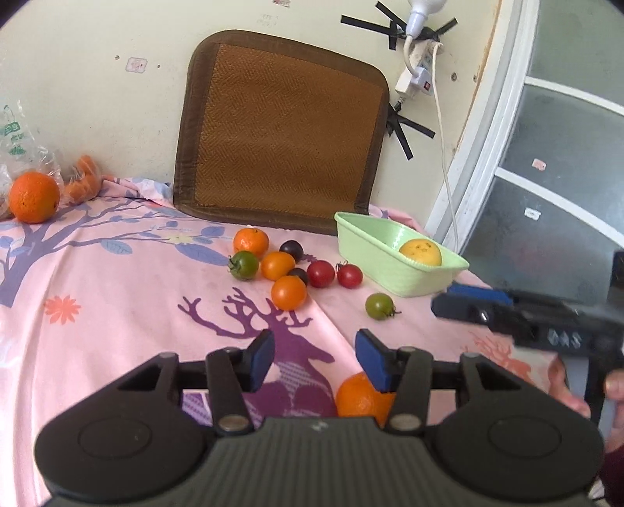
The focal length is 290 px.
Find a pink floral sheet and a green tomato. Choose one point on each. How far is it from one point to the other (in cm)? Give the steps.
Pink floral sheet: pixel (124, 279), depth ≈ 21.0 cm
Green tomato: pixel (243, 265), depth ≈ 26.4 cm
Gap in the image plane ≈ 9.9 cm
Depth gap = 26.4 - 21.0 = 5.4 cm
Straight-line distance = sqrt(gap in the image plane^2 + depth gap^2) = sqrt(9.9^2 + 5.4^2) = 11.3 cm
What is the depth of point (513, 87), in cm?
51.6
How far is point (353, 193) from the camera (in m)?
0.589
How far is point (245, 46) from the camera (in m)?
0.359
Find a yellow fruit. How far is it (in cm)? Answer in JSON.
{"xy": [421, 250], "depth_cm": 37.6}
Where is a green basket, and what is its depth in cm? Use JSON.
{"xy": [369, 241], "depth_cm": 35.7}
